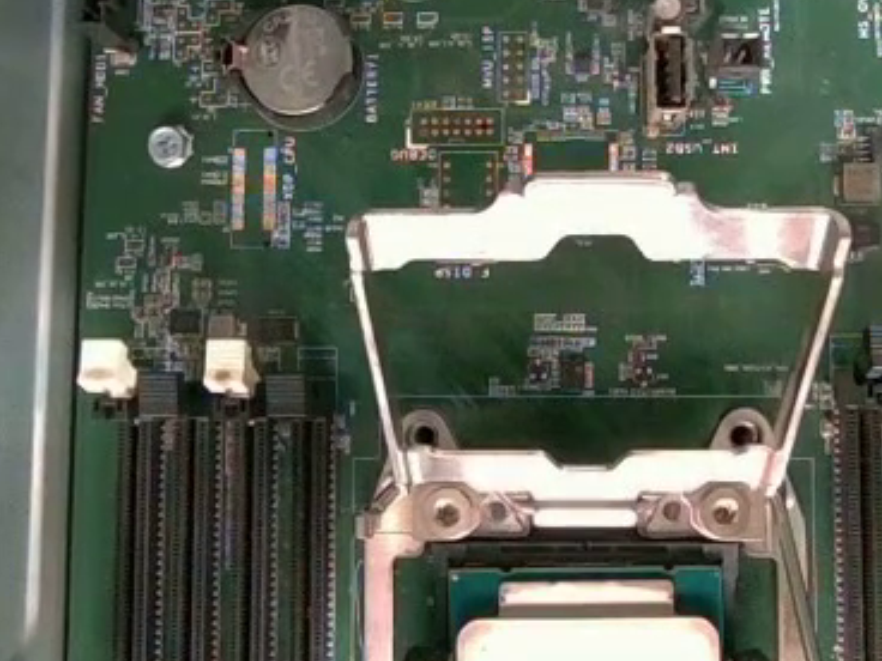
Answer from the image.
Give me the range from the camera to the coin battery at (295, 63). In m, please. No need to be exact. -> About 0.17 m from the camera.
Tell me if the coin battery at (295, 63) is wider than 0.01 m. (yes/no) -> yes
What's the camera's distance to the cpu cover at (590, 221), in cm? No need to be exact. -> It's 17 cm away.
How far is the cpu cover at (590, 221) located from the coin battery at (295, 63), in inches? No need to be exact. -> About 2 in apart.
